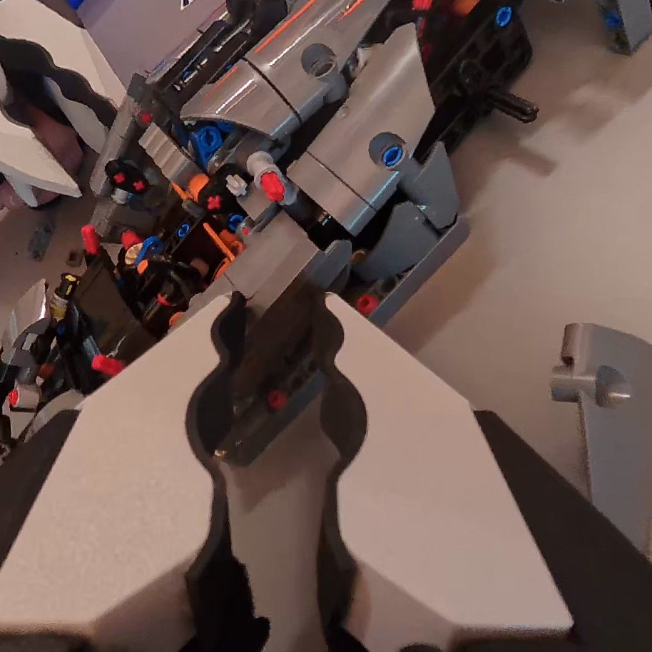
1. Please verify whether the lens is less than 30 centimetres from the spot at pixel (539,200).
yes
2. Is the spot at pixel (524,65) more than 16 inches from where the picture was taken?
no
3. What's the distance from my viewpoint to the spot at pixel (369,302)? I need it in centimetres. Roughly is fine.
16 centimetres or so.
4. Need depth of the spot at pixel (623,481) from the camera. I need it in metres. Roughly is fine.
Close to 0.12 metres.
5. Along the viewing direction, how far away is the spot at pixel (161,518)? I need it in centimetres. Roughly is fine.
I'd say 7 centimetres.
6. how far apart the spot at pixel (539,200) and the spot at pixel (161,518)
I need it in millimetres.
132 millimetres
